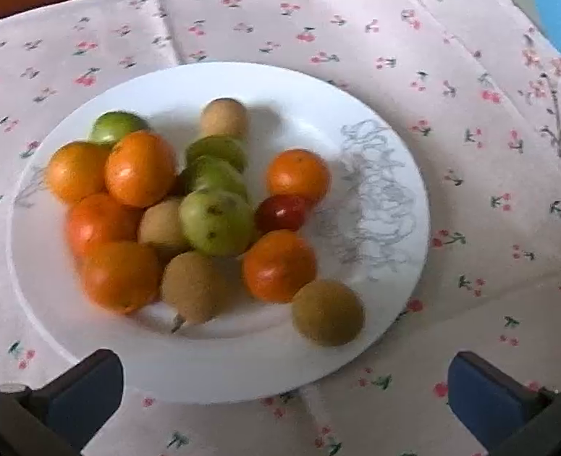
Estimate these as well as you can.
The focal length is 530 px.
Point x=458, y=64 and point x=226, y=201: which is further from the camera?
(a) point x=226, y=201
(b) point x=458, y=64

b

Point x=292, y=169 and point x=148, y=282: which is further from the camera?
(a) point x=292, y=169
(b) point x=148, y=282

a

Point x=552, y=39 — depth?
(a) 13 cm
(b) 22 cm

b

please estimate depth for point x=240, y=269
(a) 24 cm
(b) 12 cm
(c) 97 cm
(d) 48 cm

a

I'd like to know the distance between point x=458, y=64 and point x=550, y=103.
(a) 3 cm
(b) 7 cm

b

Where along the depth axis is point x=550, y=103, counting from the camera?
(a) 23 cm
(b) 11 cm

a

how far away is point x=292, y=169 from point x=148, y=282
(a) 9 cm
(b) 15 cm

a

